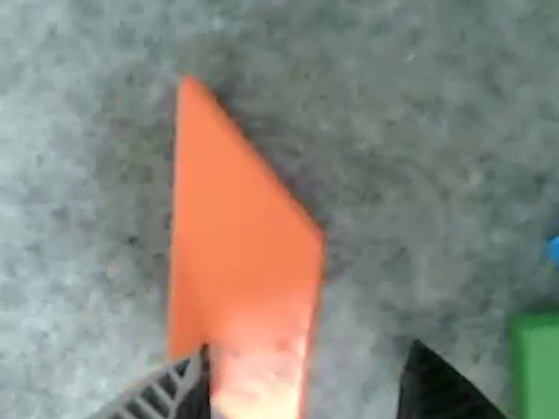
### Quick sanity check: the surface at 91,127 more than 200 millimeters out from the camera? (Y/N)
N

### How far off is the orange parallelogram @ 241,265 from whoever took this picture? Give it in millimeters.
113

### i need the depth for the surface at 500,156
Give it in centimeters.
11.3

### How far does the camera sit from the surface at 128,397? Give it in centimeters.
10.3

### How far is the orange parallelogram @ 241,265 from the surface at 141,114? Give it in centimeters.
3.0

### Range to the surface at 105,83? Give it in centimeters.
11.4

